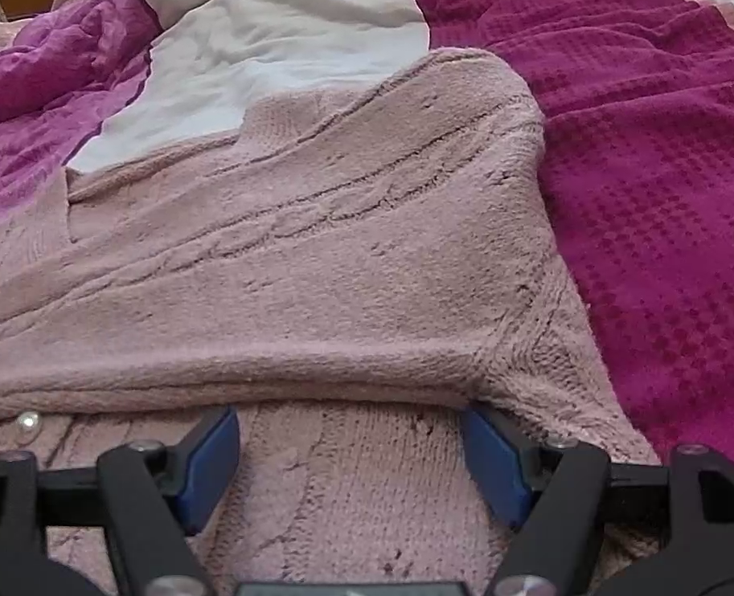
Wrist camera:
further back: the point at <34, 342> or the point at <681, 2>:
The point at <681, 2>
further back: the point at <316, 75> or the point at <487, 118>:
The point at <316, 75>
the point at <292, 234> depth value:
22.7 centimeters
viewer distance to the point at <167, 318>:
21.8 centimeters
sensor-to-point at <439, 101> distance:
23.6 centimeters
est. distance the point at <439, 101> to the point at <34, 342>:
20.3 centimeters
